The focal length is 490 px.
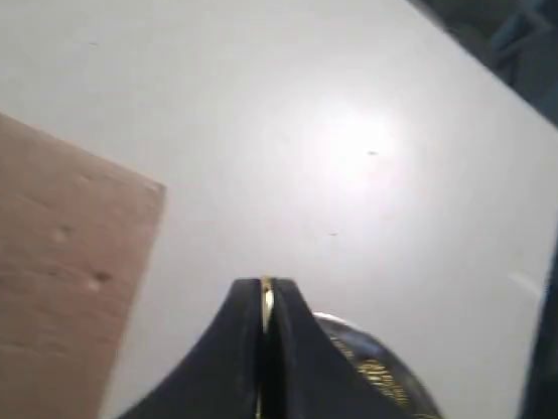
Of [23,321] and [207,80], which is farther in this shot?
[207,80]

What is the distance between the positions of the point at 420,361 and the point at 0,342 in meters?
0.328

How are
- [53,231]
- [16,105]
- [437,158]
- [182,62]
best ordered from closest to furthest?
[53,231], [16,105], [182,62], [437,158]

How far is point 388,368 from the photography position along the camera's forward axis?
1.276 feet

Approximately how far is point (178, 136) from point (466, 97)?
1.558ft

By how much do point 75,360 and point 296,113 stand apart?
0.375m

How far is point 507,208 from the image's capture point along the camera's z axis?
60.8 centimetres

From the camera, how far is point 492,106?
2.437 ft

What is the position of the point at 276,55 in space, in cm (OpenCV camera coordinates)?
(-0.3, -17.8, 56.6)

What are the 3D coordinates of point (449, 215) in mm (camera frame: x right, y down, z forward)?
(186, 6, 550)

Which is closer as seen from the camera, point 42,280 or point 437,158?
point 42,280

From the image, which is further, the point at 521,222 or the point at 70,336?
the point at 521,222

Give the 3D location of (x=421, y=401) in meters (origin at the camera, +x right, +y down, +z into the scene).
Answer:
(0.106, 0.143, 0.387)

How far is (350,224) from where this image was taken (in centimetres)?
47.2

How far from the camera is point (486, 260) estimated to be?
1.760 ft

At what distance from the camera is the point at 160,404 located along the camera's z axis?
68 millimetres

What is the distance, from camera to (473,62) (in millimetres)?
802

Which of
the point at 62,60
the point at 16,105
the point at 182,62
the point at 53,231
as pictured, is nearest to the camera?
the point at 53,231

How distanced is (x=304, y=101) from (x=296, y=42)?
0.338ft

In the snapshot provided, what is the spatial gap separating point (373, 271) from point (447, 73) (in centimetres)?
42.1

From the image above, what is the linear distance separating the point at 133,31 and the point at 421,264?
36.0 cm

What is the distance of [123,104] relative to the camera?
0.421 meters

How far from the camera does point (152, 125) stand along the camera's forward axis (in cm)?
42.4
